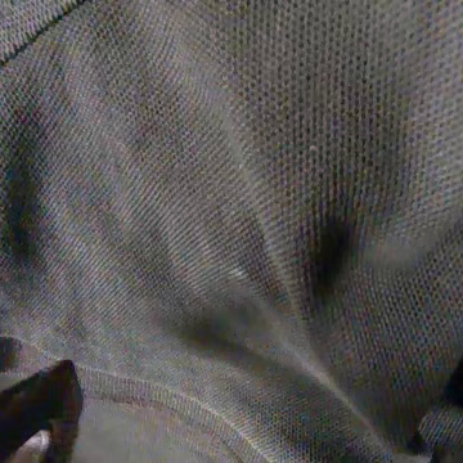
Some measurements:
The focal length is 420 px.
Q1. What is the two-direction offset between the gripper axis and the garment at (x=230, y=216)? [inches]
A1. Left 0.5 in / up 1.4 in

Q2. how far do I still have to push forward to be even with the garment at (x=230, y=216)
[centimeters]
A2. 1.1 cm

